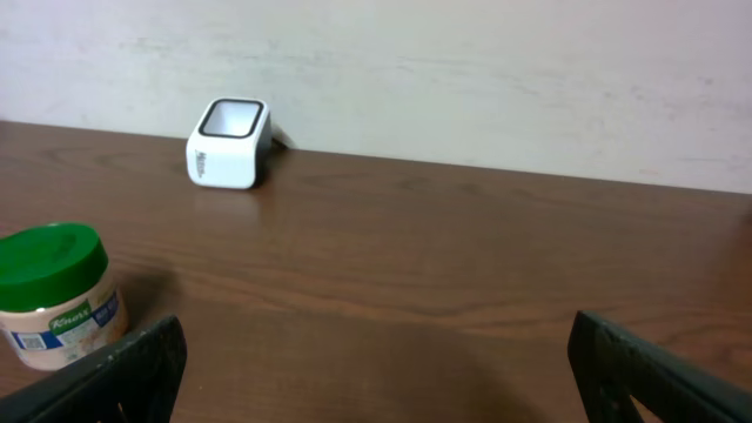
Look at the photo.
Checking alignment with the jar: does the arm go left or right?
left

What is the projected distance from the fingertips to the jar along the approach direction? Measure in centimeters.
approx. 11.3 cm

